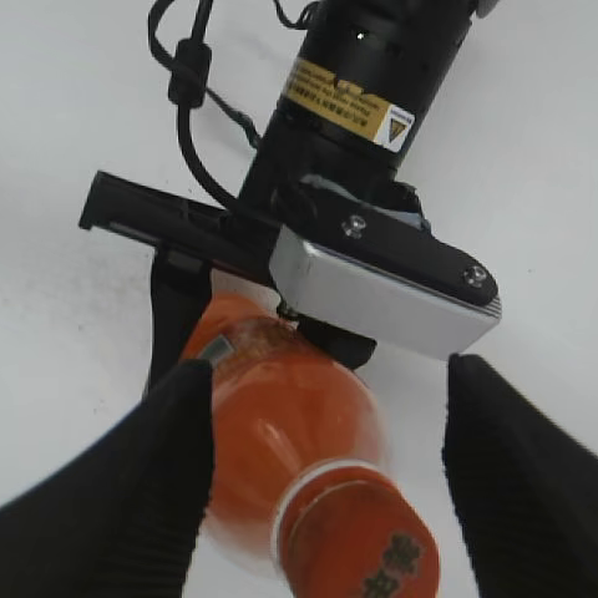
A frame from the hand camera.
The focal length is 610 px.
the orange cap at (x=363, y=548) in-plane TCP correction (centimeters) ... right: 0.5 / down: 1.8
